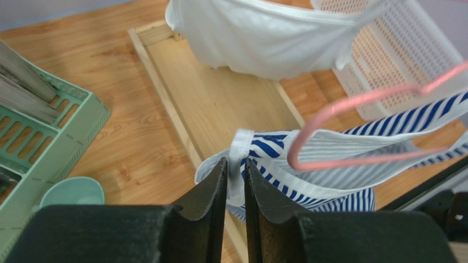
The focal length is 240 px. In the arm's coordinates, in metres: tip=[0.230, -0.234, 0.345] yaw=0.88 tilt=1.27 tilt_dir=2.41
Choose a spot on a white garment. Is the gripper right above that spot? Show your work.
White garment: pixel (276, 41)
Spot straight below the gripper: (236, 163)
Offset right in the picture: about 0.059 m
Offset up in the picture: about 0.183 m
Picture right, in the arm's axes = (cos(yaw), sin(yaw)) = (cos(0.88), sin(0.88)) = (0.637, 0.771)
Picture up, in the arm's axes = (-sin(yaw), cos(yaw)) = (-0.771, 0.637)
Move = offset right * picture right + offset up * picture up = 0.059 * (0.637, 0.771) + 0.183 * (-0.771, 0.637) = (-0.104, 0.162) m
Target = tip + move = (0.230, -0.234) + (-0.104, 0.162) = (0.126, -0.072) m
Distance to move = sqrt((-0.104)^2 + 0.162^2) = 0.193 m
Lined up (within 0.02 m)? 0.193 >= 0.02, so no
